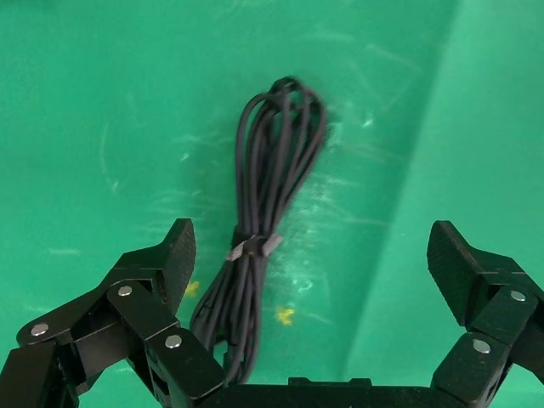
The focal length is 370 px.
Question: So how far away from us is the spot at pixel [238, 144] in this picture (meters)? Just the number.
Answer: 0.207

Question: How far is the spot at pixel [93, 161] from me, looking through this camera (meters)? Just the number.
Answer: 0.232

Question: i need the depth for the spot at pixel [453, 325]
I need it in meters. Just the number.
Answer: 0.222

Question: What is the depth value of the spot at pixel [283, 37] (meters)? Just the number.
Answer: 0.214

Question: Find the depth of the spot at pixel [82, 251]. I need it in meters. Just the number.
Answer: 0.238

